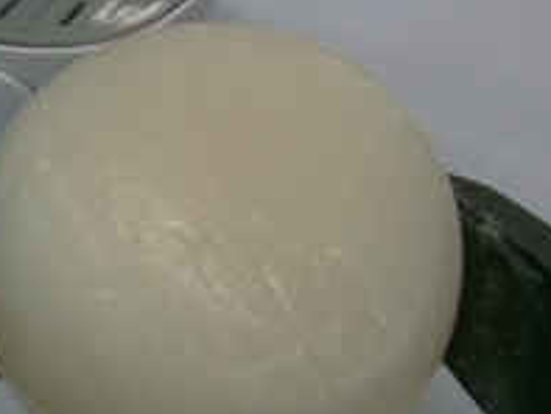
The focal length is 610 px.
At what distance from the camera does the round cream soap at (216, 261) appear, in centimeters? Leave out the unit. 6.9
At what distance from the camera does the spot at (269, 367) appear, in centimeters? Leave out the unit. 6.7
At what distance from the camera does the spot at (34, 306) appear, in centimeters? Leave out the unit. 6.7
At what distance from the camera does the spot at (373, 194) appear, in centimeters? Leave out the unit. 7.8
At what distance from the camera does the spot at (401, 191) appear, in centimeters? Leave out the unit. 8.0
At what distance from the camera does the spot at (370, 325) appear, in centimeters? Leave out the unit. 7.2
